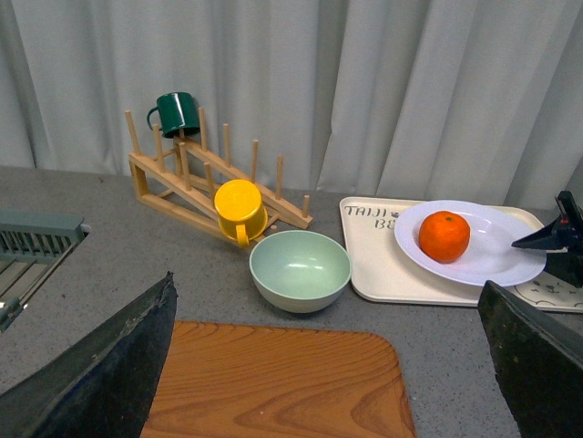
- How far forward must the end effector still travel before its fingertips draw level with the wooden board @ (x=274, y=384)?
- Moving straight along its axis, the tool tip reaches the level of the wooden board @ (x=274, y=384) after 16.9 centimeters.
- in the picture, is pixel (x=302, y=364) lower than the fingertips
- Yes.
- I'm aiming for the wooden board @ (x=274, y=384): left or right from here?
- To line up with the wooden board @ (x=274, y=384), the gripper must shift left.
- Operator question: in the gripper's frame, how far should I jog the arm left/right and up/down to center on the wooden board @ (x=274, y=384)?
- Aligning the claw with the wooden board @ (x=274, y=384) in the gripper's frame takes 2.7 centimeters left and 27.1 centimeters down.
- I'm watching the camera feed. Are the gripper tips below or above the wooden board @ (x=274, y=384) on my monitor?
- In the picture, the gripper tips are above the wooden board @ (x=274, y=384).
